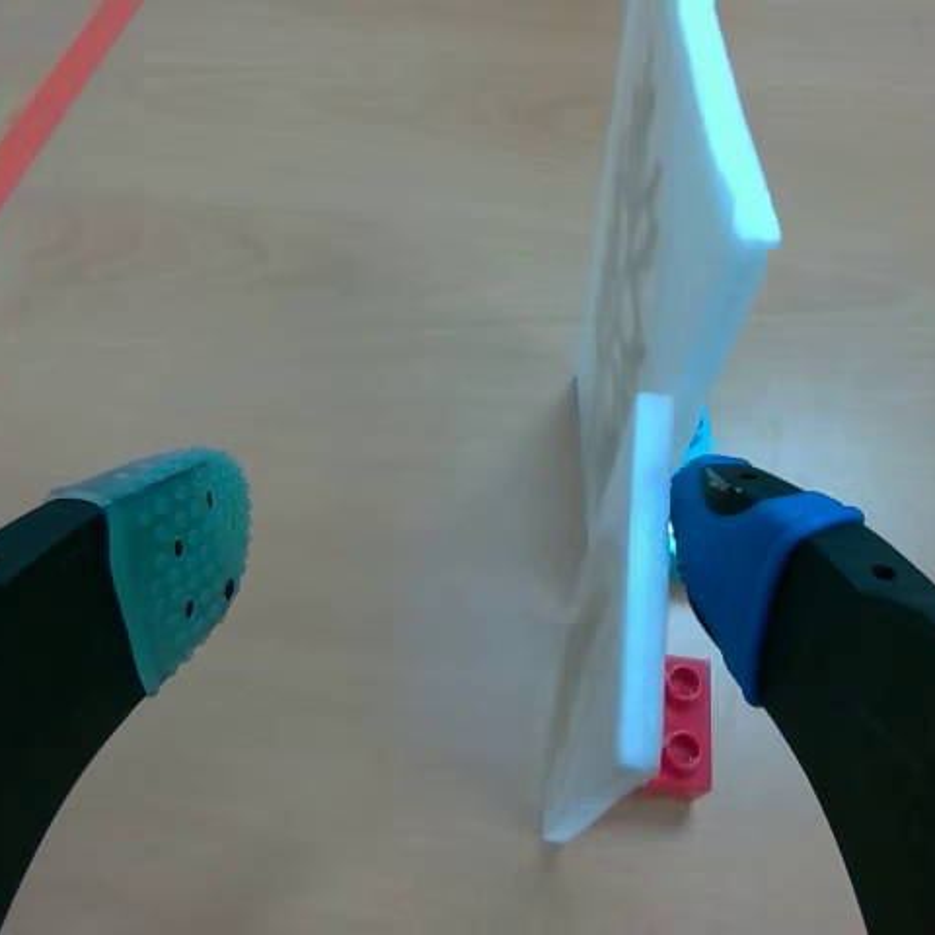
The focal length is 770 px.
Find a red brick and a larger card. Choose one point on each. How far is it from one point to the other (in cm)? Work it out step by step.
Red brick: at (684, 727), depth ≈ 19.4 cm
Larger card: at (674, 176), depth ≈ 12.0 cm
Gap in the image plane ≈ 11.4 cm
Depth gap = 19.4 − 12.0 = 7.4 cm
Straight-line distance = √(gap in the image plane² + depth gap²) = √(11.4² + 7.4²) = 13.6 cm
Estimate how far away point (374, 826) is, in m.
0.196
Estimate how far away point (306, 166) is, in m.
0.333
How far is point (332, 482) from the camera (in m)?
0.250
